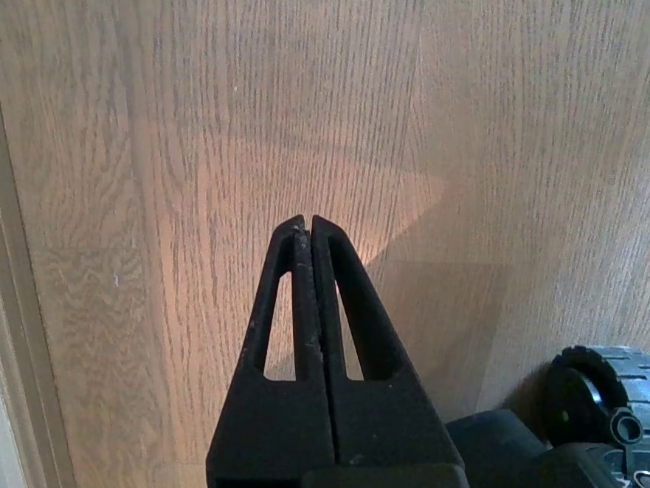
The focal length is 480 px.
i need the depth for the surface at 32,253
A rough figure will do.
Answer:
463 millimeters
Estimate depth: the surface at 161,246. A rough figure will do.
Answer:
477 millimeters
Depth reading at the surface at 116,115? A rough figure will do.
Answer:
423 millimeters
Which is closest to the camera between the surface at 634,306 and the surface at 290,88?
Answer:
the surface at 290,88
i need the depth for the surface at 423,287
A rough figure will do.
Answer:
524 millimeters
